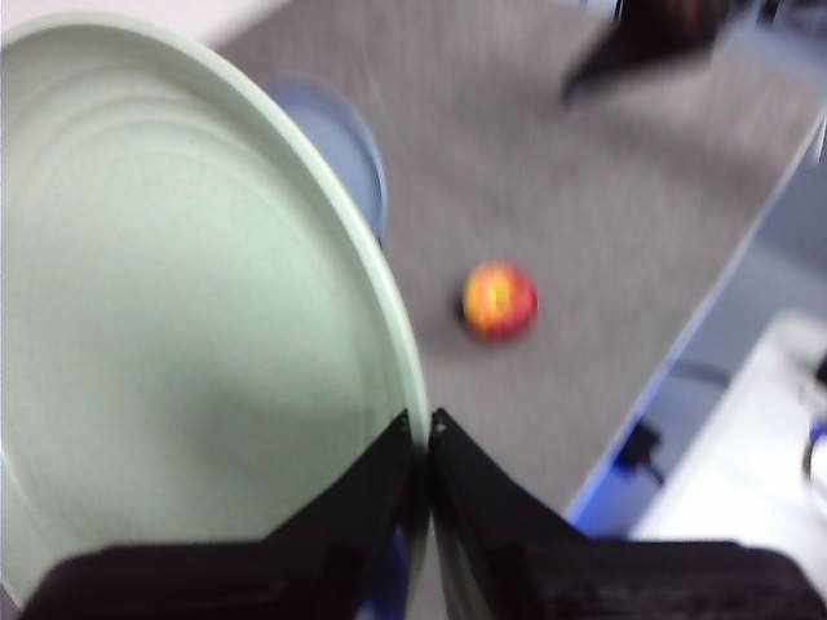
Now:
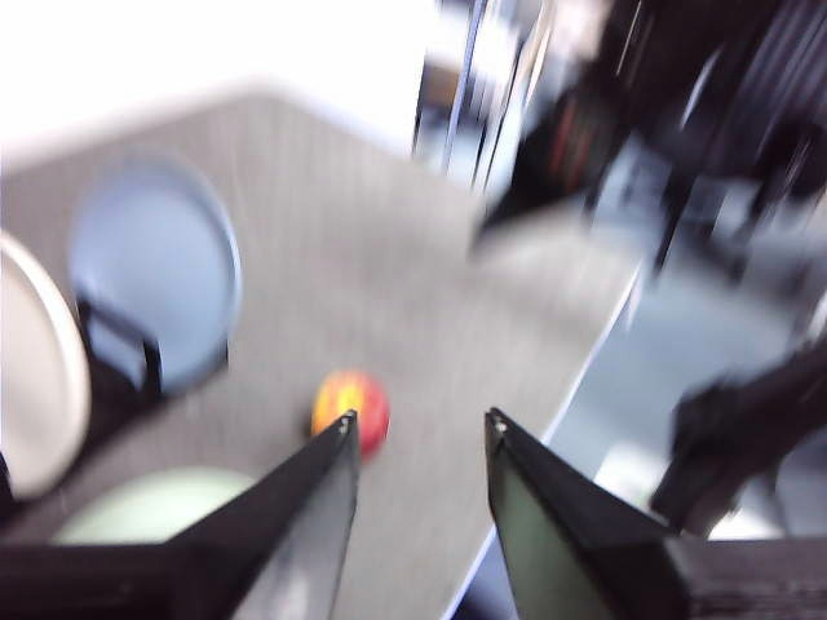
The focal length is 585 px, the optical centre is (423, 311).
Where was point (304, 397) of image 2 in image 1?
[454, 283]
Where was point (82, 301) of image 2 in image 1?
hidden
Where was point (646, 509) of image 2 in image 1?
[816, 374]
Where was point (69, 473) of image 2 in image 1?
hidden
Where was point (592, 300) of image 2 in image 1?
[771, 138]
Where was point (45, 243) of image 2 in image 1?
hidden
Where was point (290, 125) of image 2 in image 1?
out of view
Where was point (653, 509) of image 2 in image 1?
[823, 375]
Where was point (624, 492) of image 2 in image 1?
[792, 357]
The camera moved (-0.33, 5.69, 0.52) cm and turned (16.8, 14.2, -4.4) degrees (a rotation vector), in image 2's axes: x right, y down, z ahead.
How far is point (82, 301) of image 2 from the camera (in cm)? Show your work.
In image 1: hidden, so can't triangulate
Depth by eye ≈ 53.2 cm
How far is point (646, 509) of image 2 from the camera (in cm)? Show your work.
In image 1: (816, 374)
Lens distortion: small
Corrected for the turn = (816, 374) rotated by (-16.8, -14.2, 4.4) degrees = (642, 564)
Parallax in y = 564 - 509 = 55 px
Pixels from centre = 564 - 311 = 253 px
Depth = (focal length * move down - pixels from centre * move ahead) / parallax = (585 * 5.69 - 253 * 0.52) / 55 = (3328.65 - 131.56) / 55 = 3197.09 / 55 = 58.1 cm
